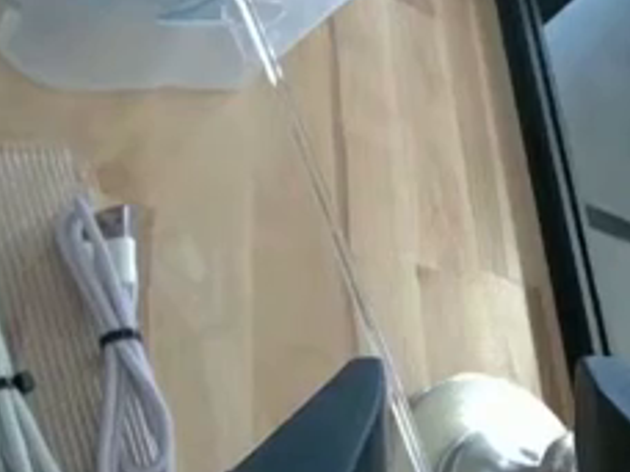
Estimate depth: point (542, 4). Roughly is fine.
25 in
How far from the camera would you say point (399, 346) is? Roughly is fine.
16 in
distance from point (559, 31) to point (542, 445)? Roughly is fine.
93 in
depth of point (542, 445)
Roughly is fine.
14 in
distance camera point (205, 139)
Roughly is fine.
16 in
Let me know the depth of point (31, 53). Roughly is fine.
14 in
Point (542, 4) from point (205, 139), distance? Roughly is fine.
13 in
